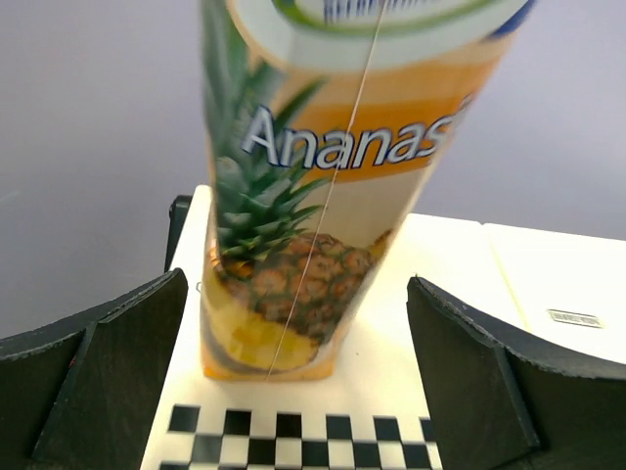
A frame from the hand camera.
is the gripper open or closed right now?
it's open, with a gap between its two fingers.
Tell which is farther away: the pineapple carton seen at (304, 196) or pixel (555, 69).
pixel (555, 69)
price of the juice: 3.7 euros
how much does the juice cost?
3.7 euros
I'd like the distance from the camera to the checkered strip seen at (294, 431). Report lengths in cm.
17.9 centimeters
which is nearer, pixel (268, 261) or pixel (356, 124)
pixel (356, 124)
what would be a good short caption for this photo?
pineapple carton between gripper fingers
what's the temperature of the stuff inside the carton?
i can't tell its temperature from a photo.
